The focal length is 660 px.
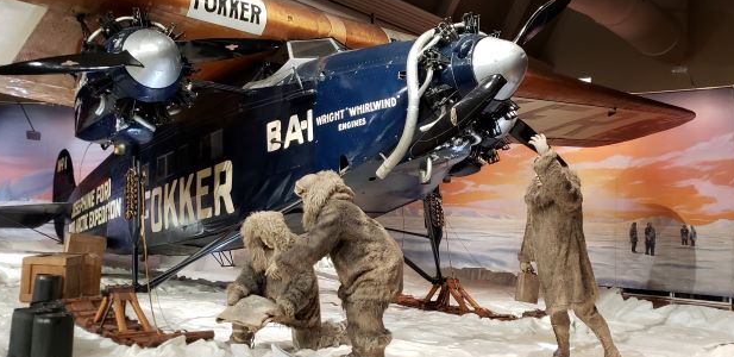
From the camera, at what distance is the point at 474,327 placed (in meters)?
5.77

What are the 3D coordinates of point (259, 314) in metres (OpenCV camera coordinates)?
(-0.58, 0.73, 3.55)

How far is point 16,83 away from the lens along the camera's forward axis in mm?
7731

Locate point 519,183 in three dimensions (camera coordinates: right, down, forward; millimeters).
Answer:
(2456, 86, 10829)

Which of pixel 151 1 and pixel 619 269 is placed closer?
pixel 151 1

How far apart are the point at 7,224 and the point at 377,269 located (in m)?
8.04

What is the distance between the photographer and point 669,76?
45.5ft

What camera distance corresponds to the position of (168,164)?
7179 mm

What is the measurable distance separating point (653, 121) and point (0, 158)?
34.9ft

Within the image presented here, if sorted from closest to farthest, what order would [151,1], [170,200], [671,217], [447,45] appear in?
[447,45]
[151,1]
[170,200]
[671,217]

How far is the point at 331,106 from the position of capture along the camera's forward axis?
5445 mm

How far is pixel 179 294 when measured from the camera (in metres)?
7.32

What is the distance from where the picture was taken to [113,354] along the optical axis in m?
3.96

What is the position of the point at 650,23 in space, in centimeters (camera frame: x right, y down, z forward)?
(501, -275, 1196)

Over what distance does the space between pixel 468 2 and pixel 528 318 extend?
9.44 metres

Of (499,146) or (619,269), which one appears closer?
(499,146)

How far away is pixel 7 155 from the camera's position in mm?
11519

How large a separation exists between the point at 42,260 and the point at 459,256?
7708 mm

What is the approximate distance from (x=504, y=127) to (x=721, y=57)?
31.9ft

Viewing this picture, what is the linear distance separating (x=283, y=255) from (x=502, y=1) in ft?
40.9

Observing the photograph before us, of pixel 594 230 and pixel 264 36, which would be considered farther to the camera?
pixel 594 230

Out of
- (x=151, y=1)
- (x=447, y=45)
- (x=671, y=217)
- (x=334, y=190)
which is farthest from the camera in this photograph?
(x=671, y=217)

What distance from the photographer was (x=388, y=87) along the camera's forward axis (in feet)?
16.5
